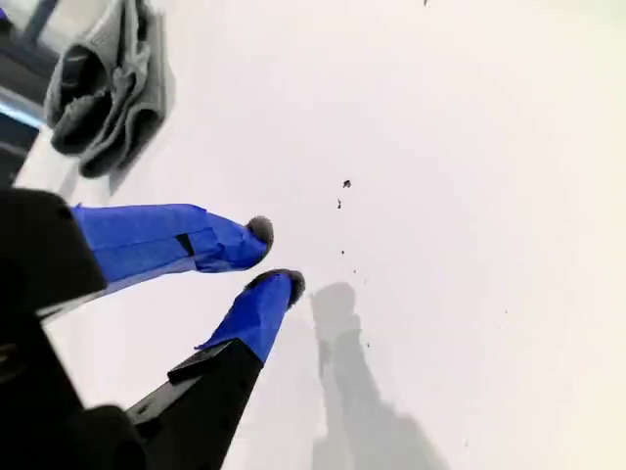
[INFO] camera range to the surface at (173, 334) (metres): 0.20
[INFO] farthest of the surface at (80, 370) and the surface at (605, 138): surface at (80, 370)
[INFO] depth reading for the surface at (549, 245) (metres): 0.12
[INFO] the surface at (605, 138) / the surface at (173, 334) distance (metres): 0.18
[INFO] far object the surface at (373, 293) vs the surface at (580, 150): surface at (373, 293)
